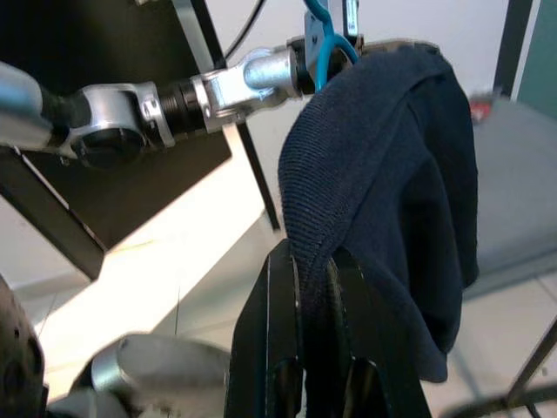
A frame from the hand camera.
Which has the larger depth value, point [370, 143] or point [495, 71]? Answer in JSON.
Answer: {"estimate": "point [495, 71]"}
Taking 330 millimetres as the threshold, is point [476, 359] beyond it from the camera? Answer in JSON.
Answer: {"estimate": true}
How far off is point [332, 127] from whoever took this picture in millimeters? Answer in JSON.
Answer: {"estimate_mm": 99}
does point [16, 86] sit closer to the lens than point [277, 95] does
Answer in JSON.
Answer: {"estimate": true}
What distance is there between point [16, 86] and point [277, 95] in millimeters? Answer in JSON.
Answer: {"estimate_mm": 227}
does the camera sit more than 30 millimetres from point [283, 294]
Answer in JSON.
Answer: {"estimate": true}
